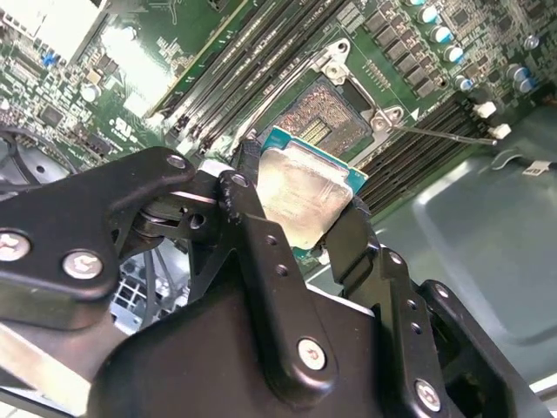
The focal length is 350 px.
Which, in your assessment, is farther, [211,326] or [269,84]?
[269,84]

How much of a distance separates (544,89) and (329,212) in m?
0.181

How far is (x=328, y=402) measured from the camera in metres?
0.062

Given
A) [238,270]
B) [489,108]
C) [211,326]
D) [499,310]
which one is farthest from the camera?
[489,108]

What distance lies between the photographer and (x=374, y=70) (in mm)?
209

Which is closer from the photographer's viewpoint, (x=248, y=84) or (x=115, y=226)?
(x=115, y=226)

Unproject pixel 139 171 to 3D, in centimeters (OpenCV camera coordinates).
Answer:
(-3.6, -0.9, 9.1)

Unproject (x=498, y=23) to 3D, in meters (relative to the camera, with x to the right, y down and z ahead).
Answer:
(0.128, -0.106, 0.197)

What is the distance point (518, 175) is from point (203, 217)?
0.655 ft

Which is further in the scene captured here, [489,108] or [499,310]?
[489,108]

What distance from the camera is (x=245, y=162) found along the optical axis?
0.414ft

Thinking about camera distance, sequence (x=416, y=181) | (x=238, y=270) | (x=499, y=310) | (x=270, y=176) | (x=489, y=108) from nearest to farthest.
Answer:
(x=238, y=270), (x=270, y=176), (x=499, y=310), (x=489, y=108), (x=416, y=181)

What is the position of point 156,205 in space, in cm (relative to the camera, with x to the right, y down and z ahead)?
(-3.4, 0.0, 9.8)

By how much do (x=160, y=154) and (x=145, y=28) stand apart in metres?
0.134

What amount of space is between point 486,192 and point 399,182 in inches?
2.18

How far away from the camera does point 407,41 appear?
0.657 feet

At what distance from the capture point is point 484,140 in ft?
0.745

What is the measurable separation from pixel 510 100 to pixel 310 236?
0.172 m

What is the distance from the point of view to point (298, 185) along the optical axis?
14.0 centimetres

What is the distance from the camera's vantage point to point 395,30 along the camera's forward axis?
0.197 m

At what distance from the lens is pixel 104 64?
0.205m

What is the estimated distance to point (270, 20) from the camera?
0.193 meters

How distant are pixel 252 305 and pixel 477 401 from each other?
2.57 inches
